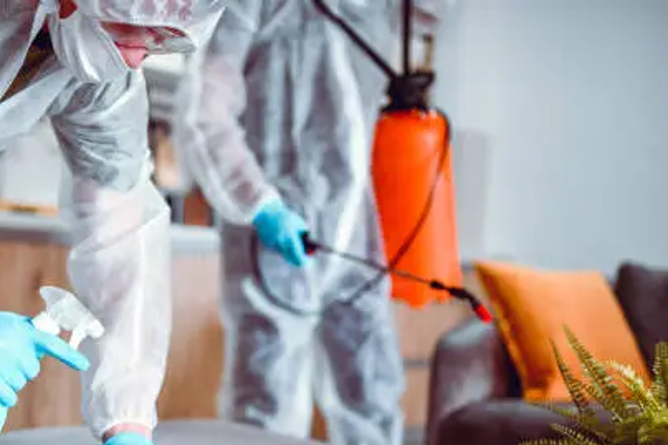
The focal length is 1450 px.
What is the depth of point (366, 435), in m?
2.906
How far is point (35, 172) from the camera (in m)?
4.172
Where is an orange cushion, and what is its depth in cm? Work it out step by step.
Position in the image: (548, 318)
Edges: (475, 267), (648, 369)
Size in pixels = √((648 − 475)² + (369 − 267)²) = 201 px
True size ≈ 43.6 cm
Distance = focal length × true size / size in pixels = 1450 × 43.6 / 201 = 314.5 cm
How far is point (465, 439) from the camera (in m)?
2.894
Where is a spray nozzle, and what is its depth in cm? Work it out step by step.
Position in the image: (432, 283)
Edges: (300, 235), (491, 315)
Size in pixels = √((491 − 300)² + (315 − 235)²) = 207 px
True size ≈ 36.6 cm
Distance = focal length × true size / size in pixels = 1450 × 36.6 / 207 = 256.4 cm
